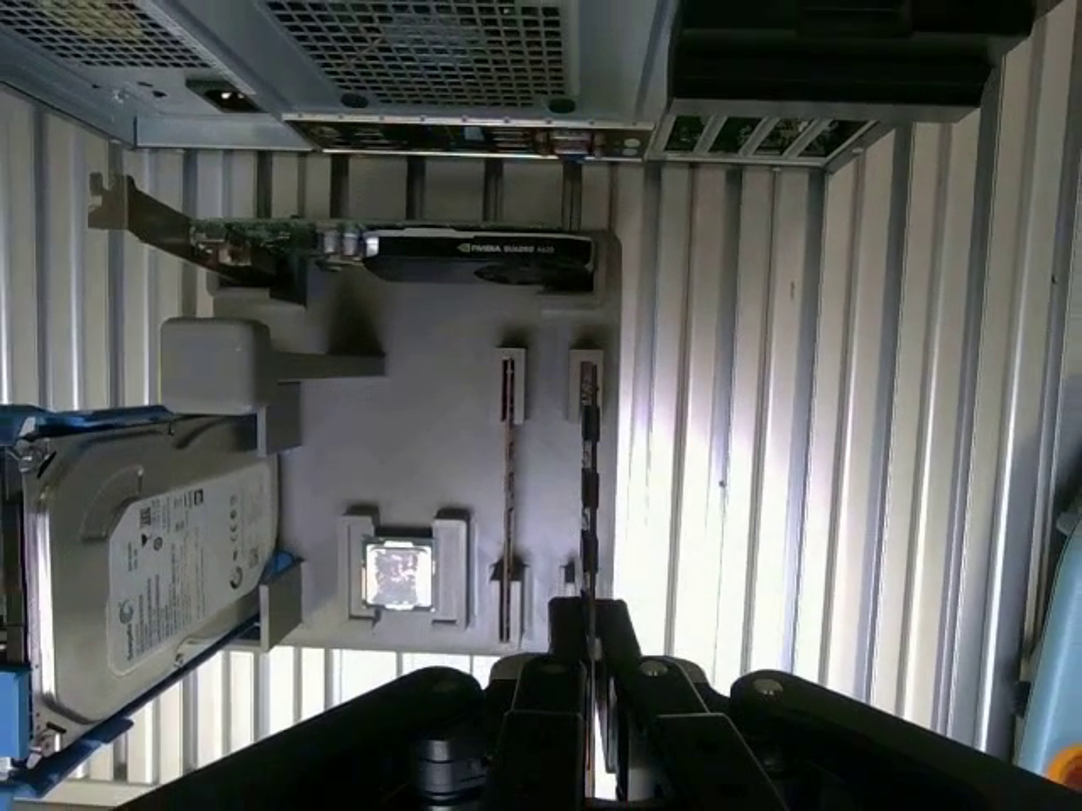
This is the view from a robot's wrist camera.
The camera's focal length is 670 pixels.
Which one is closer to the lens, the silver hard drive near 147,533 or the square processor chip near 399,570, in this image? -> The silver hard drive is closer.
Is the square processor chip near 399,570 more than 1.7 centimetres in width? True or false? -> True.
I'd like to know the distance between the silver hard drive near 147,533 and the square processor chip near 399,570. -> Somewhere around 119 millimetres.
